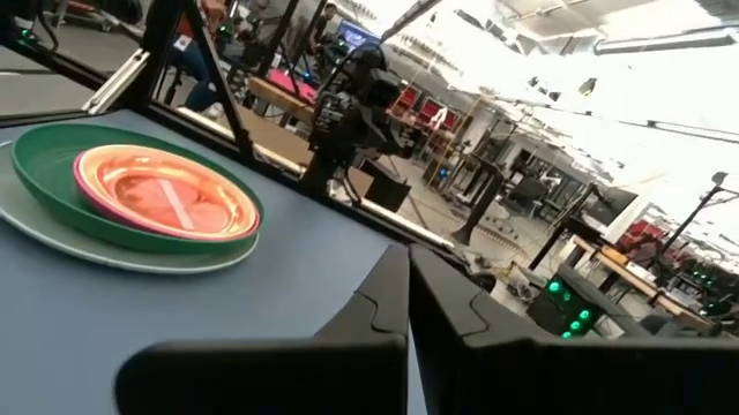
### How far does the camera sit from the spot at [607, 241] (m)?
Approximately 3.580 m.

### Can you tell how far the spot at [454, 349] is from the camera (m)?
The spot at [454, 349] sits about 0.067 m away.

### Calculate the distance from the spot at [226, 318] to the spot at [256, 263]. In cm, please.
approx 11.4 cm

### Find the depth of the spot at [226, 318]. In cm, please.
Looks like 33.4 cm.

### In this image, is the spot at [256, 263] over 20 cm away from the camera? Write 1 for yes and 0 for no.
1

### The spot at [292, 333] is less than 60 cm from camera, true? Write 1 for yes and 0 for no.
1

